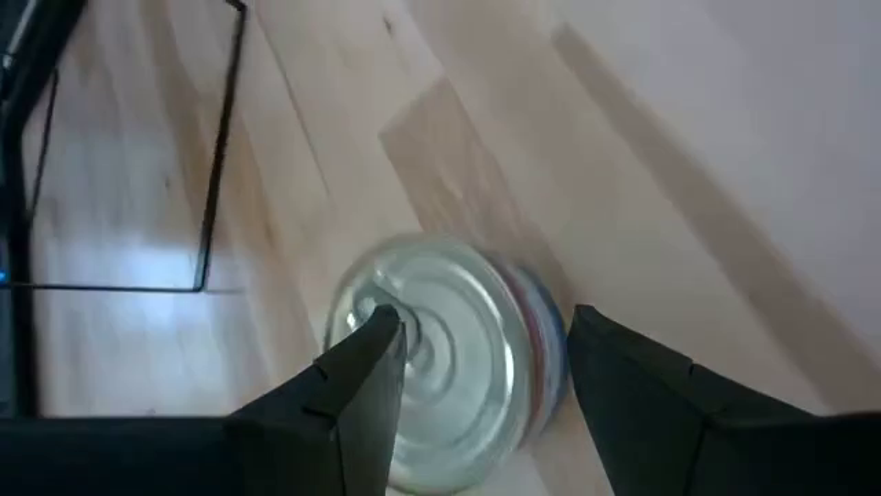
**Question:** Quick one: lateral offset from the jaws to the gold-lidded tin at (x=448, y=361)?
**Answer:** left by 0.9 centimetres

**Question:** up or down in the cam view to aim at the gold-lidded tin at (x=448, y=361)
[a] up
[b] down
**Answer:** [b]

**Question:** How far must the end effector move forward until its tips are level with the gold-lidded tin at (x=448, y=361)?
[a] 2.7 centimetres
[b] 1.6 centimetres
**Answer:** [a]

